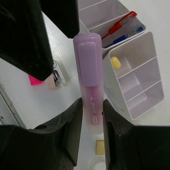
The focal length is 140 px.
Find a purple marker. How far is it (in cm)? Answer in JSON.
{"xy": [89, 74], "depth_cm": 12.0}
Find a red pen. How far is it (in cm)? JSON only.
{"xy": [121, 21], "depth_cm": 26.8}
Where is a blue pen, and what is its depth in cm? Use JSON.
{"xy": [125, 35], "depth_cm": 27.0}
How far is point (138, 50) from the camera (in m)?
0.298
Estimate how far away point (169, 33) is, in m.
0.411
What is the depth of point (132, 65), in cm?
35.9
